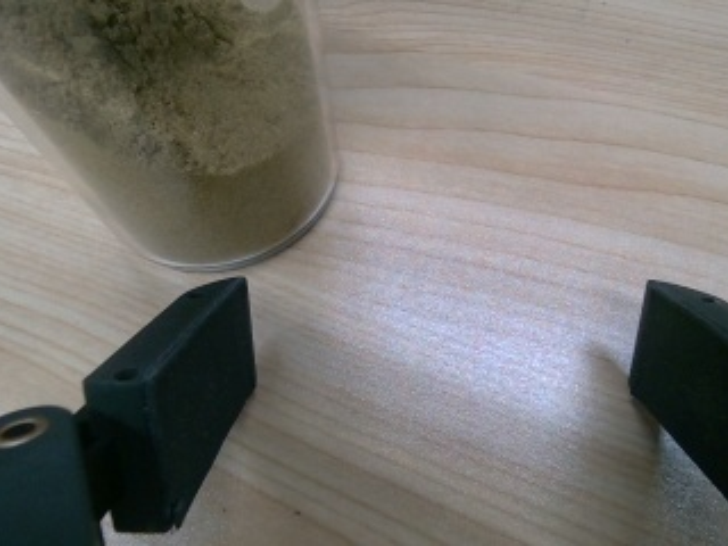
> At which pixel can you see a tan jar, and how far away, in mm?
(180, 126), 113 millimetres
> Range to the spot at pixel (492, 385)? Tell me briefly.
It's roughly 136 millimetres from the lens.
